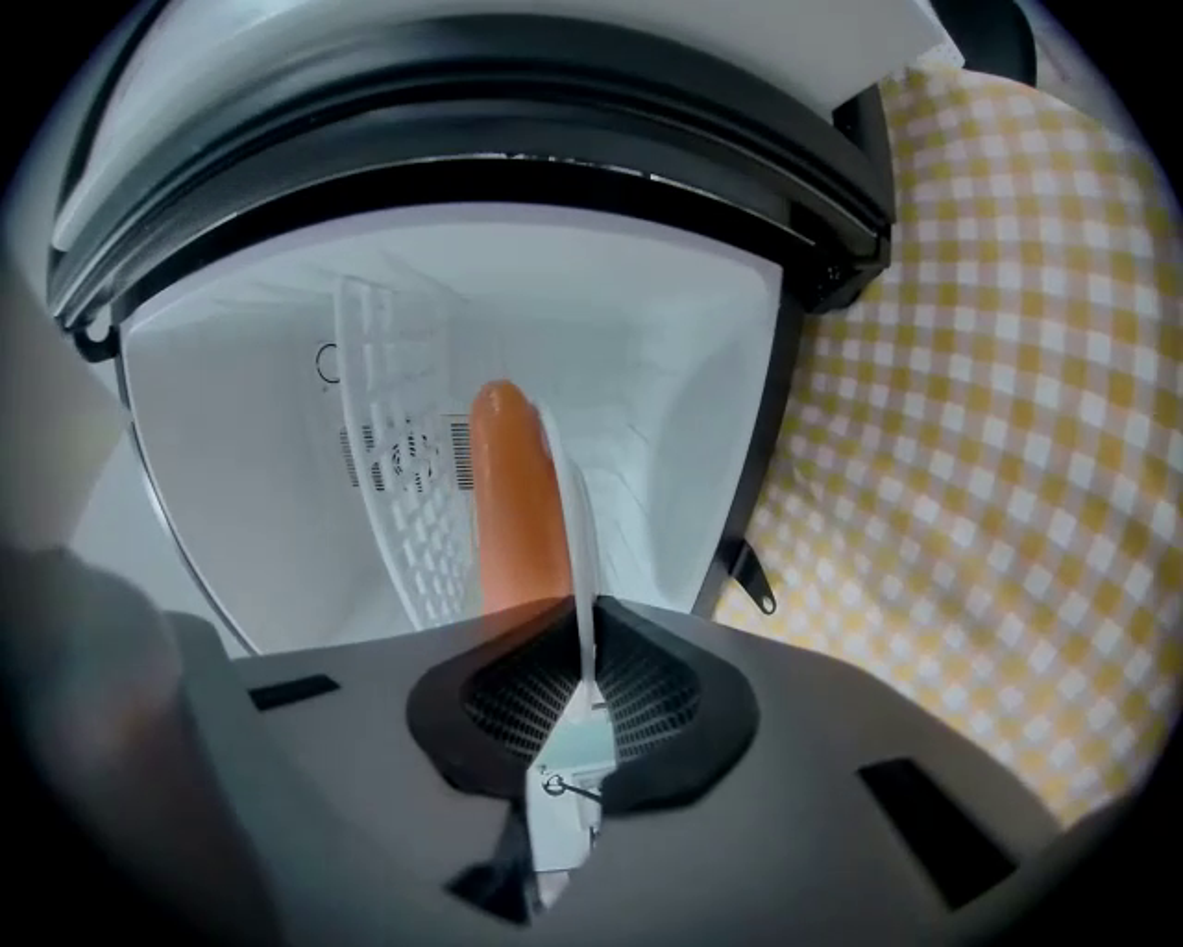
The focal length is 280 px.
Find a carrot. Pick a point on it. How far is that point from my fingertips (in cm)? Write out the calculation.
Where the fingertips would meet: at (577, 597), depth ≈ 10.7 cm
Carrot: at (520, 502), depth ≈ 10.2 cm
Ahead = object depth - fingertip depth = 10.2 - 10.7 = -0.5 cm
Right of the fingertips ≈ -2.1 cm
Down from the fingertips ≈ -4.0 cm
Total distance = sqrt(ahead^2 + right^2 + down^2) = sqrt((-0.5)^2 + (-2.1)^2 + (-4.0)^2) = 4.5 cm
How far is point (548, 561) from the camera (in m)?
0.11
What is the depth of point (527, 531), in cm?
10.3
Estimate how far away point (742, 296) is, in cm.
10.8
